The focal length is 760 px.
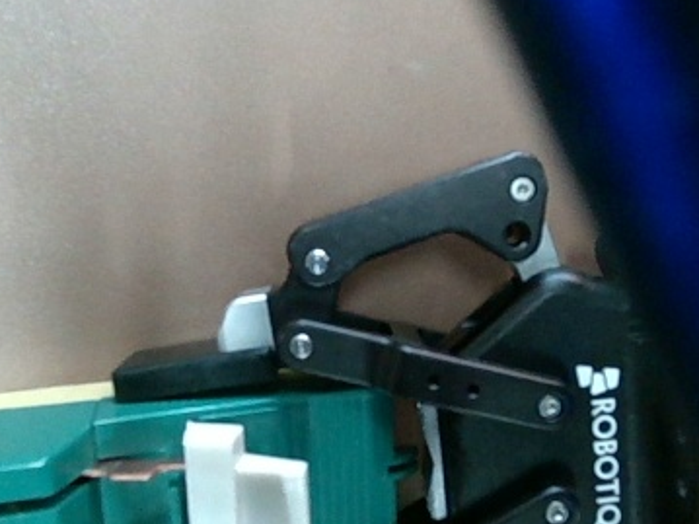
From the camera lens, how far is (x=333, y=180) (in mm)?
194

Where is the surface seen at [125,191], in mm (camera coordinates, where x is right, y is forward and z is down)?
(-53, 183, -17)

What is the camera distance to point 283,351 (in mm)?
166

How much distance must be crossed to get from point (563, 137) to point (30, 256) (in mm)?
137

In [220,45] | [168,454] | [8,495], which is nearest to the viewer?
[8,495]

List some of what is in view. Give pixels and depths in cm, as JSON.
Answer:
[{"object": "white block", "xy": [236, 509], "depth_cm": 16.1}]

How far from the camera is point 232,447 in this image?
0.159 meters

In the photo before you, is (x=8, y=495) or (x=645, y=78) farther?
(x=645, y=78)

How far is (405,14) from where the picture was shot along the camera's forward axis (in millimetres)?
193

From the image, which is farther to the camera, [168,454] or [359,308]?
[359,308]

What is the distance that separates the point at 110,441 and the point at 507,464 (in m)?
0.089

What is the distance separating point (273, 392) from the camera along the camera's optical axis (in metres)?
0.172

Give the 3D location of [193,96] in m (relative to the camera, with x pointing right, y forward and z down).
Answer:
(-0.037, 0.184, -0.039)

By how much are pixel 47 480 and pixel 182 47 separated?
10.2 cm

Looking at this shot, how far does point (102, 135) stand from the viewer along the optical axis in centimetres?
18.1

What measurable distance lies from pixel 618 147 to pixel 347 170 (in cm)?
6.6

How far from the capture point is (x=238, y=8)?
18.4 centimetres

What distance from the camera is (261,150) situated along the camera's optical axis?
0.189 metres
